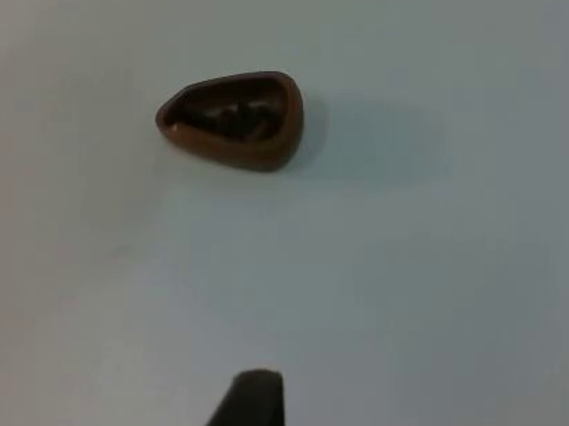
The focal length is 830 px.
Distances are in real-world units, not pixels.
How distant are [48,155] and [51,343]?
0.474 ft

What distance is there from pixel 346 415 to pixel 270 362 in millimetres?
50

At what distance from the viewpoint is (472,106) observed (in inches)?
21.78

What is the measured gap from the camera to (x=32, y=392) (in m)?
0.45

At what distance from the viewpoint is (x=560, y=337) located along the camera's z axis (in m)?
0.44

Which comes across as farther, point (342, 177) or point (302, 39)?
point (302, 39)

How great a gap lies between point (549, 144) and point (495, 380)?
17.5 cm

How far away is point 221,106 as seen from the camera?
21.82 inches

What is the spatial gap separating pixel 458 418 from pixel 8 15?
0.46 metres

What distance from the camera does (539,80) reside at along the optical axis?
1.851 ft

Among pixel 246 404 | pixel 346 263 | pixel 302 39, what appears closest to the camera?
pixel 246 404

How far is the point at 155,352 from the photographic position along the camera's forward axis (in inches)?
17.85

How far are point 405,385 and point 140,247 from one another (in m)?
0.18

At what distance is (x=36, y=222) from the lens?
0.52 m

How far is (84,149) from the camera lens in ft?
1.82

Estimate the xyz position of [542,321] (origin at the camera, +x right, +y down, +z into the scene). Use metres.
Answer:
(0.138, 0.058, 0.445)

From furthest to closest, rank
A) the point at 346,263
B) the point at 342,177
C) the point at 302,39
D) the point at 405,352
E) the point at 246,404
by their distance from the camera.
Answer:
the point at 302,39 > the point at 342,177 > the point at 346,263 > the point at 405,352 > the point at 246,404

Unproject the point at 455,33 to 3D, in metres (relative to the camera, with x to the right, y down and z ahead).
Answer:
(0.125, -0.131, 0.602)

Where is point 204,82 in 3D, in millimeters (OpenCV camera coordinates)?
(-52, -86, 552)

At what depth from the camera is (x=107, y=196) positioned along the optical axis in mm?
528

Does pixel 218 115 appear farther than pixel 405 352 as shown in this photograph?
Yes

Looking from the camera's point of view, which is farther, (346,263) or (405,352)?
(346,263)

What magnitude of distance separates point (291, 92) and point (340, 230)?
10.0 cm
